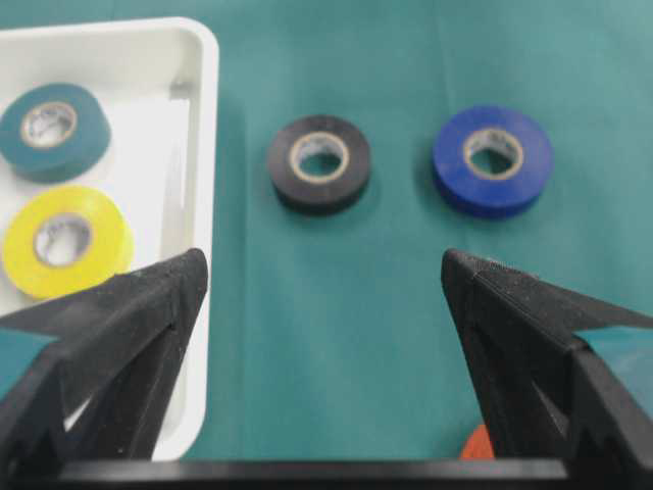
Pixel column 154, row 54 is 2.2 cm above the work surface.
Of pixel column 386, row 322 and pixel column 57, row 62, pixel column 57, row 62 is higher.
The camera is 37.3 cm above the work surface.
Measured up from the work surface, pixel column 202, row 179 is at 4.2 cm.
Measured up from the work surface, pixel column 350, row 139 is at 1.9 cm.
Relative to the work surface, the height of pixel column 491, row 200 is 1.8 cm.
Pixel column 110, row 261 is 2.1 cm above the work surface.
